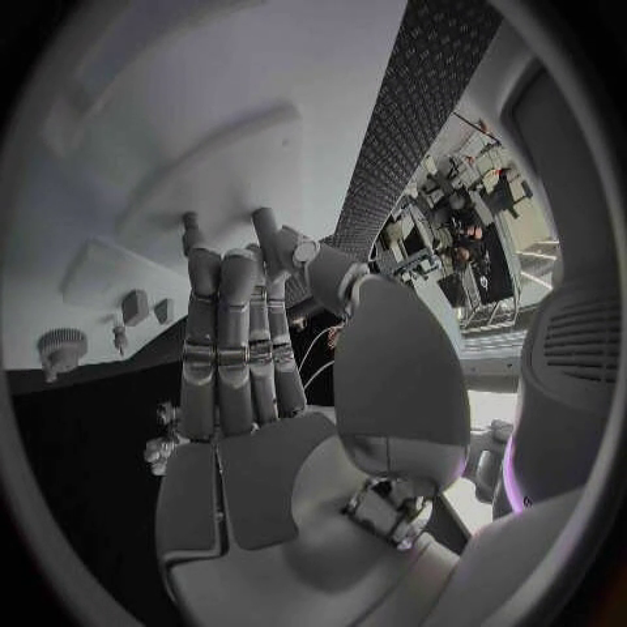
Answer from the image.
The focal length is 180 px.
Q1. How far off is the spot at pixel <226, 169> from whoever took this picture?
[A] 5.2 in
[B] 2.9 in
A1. B

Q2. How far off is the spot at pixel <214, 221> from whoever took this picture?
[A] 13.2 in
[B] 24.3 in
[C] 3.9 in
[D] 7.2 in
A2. C

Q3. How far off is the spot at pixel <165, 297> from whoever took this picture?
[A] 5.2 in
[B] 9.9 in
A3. A

